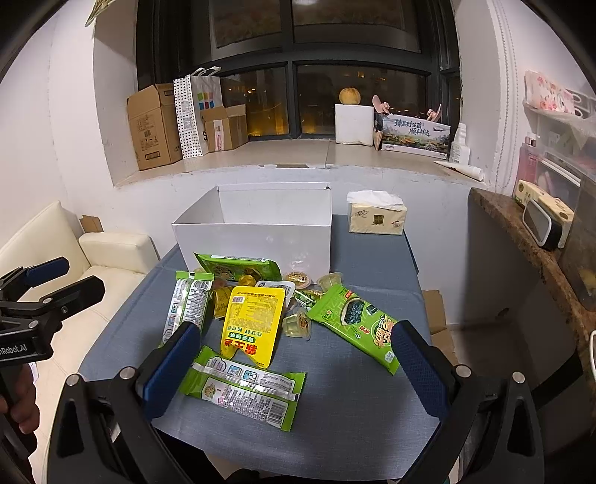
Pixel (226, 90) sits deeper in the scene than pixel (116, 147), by nine inches.
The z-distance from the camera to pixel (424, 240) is twenty-six inches.
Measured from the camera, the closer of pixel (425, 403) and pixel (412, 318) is pixel (425, 403).
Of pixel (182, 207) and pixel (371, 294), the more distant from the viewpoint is pixel (182, 207).
